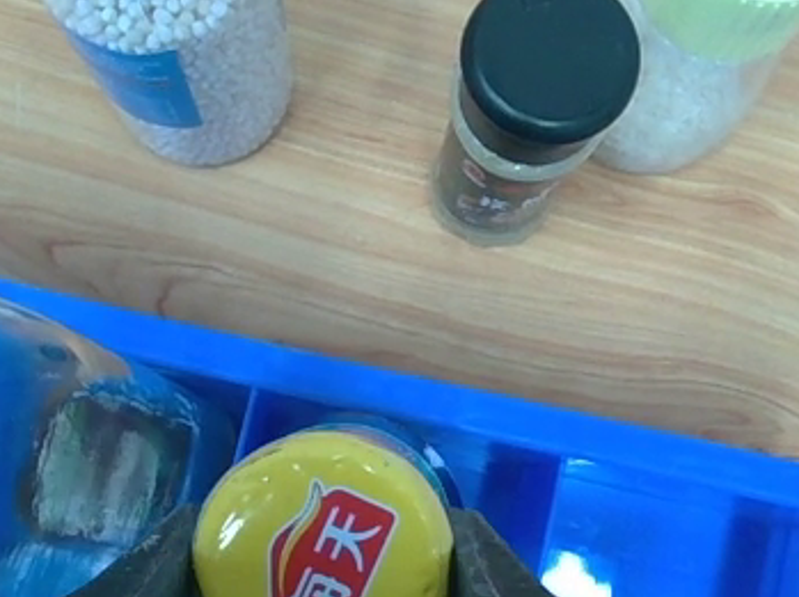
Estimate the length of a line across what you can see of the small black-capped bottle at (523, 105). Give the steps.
Actual size ≈ 3.7 cm
Edge pixels: (460, 58), (589, 154)
Size in pixels = sqrt((589 - 460)^2 + (154 - 58)^2) = 161 px
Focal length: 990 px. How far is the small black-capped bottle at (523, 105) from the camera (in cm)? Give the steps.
Distance from the camera = focal length * actual size / size in pixels = 990 * 3.7 / 161 = 22.8 cm
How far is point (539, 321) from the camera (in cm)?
32.1
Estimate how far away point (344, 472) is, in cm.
12.6
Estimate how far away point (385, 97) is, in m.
0.326
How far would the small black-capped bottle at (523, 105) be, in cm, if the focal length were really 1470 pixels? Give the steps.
Distance from the camera = focal length * actual size / size in pixels = 1470 * 3.7 / 161 = 33.8 cm
